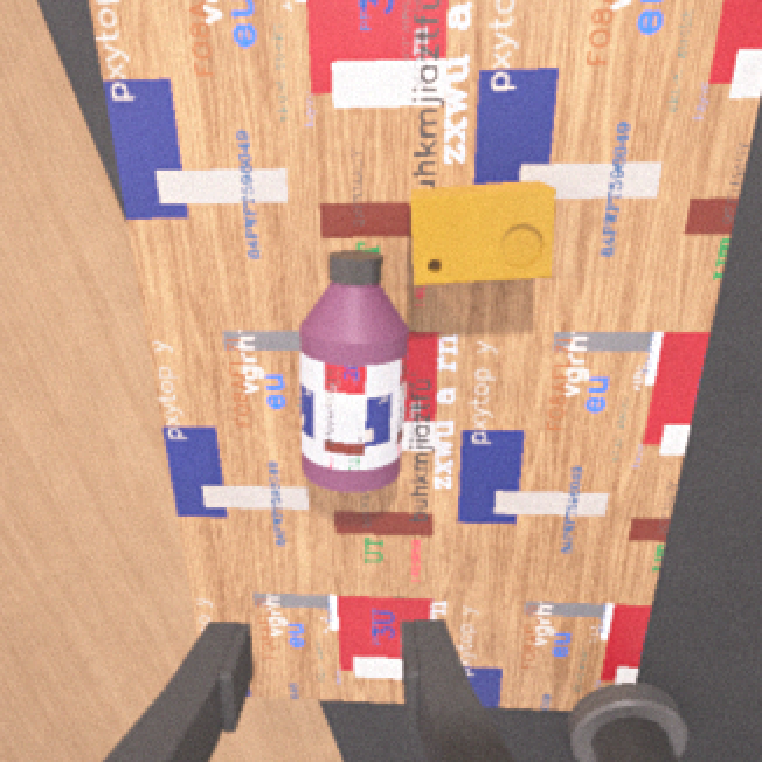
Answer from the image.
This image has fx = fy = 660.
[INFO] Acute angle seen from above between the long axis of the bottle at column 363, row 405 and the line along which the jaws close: 87°
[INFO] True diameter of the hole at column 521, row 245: 0.8 in
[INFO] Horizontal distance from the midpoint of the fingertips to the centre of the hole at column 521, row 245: 3.1 in
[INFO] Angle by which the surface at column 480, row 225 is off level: 0°
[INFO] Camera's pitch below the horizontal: 70°
